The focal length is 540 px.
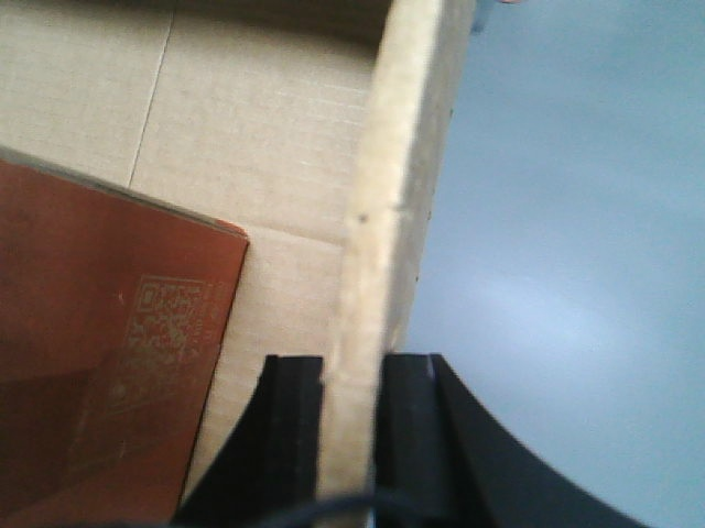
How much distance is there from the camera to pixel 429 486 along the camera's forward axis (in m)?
0.079

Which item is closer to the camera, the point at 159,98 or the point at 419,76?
the point at 419,76

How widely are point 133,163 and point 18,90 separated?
79 mm

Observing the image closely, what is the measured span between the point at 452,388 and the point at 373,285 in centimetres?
2.6

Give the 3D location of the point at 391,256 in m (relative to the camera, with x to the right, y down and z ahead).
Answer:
(0.007, 0.002, 0.090)

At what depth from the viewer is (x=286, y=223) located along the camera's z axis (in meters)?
0.266

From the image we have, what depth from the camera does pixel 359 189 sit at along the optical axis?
3.61 inches

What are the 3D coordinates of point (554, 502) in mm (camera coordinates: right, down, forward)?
(25, 32, 67)

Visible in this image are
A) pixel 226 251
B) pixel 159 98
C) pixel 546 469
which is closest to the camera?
pixel 546 469

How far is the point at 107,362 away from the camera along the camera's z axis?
17.5cm

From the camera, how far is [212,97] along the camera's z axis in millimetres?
277

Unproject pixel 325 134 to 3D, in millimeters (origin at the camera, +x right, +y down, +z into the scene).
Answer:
(-13, -55, 269)

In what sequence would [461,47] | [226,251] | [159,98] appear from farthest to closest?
[159,98] > [226,251] > [461,47]

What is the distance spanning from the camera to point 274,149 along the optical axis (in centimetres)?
27.0

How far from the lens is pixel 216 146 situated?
274 millimetres

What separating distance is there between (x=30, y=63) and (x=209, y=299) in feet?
0.570

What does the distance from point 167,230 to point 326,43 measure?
13.5 centimetres

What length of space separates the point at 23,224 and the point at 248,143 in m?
0.147

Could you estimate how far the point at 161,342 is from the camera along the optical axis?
0.206m

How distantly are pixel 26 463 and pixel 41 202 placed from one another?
0.072 m

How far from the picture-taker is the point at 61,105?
0.945ft

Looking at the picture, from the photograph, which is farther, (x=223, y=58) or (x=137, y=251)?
(x=223, y=58)
